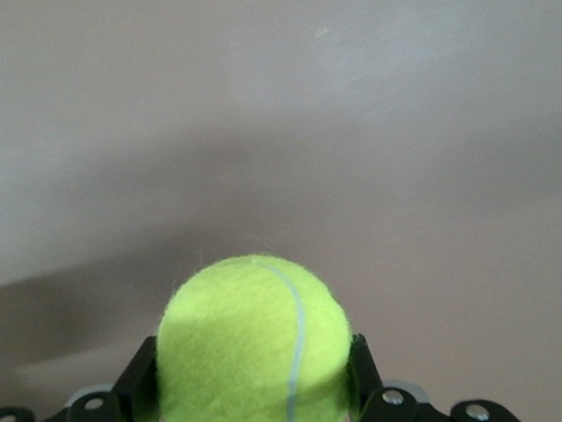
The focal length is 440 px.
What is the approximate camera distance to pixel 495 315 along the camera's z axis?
1.266 feet

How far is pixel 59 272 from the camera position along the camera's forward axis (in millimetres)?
386

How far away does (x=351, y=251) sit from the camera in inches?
14.77

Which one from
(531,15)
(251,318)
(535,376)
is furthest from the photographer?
(535,376)

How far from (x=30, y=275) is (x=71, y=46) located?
19.9 cm

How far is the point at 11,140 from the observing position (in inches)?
14.15

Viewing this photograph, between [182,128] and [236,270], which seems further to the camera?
[182,128]

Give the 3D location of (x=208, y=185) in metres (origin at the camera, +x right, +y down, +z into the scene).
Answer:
(-0.060, -0.021, 0.365)

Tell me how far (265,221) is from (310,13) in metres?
0.170

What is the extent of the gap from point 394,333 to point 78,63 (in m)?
0.348

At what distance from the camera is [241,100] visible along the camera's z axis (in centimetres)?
34.9

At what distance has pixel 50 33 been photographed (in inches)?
13.35

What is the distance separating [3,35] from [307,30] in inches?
9.39

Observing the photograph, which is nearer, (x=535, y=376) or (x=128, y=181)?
(x=128, y=181)

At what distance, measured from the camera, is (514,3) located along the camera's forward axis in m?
0.327

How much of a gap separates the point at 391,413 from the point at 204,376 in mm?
52

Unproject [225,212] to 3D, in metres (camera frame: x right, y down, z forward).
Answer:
(-0.047, 0.001, 0.370)

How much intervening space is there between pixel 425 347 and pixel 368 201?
0.144 metres

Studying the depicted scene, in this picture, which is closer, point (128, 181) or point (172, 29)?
point (172, 29)

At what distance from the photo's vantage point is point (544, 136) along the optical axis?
349 millimetres

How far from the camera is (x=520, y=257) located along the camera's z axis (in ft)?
1.224

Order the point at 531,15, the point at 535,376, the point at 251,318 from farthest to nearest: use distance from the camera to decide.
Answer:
the point at 535,376
the point at 531,15
the point at 251,318

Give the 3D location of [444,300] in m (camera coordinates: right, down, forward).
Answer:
(0.141, 0.077, 0.384)
